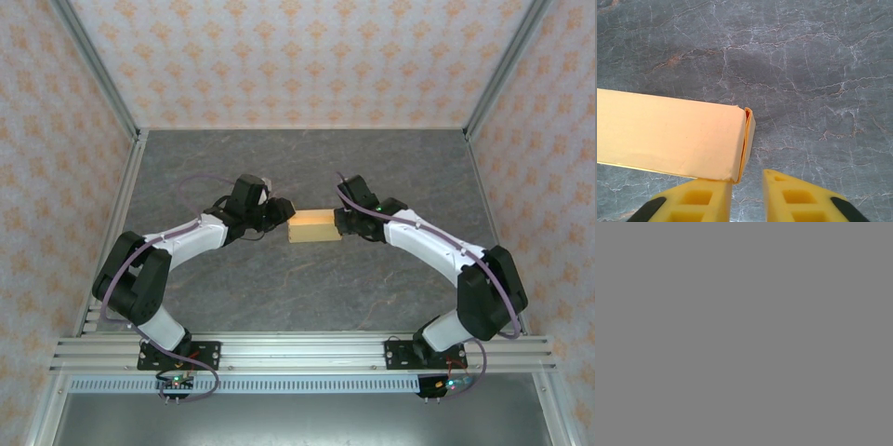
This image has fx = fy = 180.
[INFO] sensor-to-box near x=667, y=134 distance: 9 centimetres.
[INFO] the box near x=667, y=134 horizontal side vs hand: Left.
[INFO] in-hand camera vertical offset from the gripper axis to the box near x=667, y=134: Up: 2 centimetres.
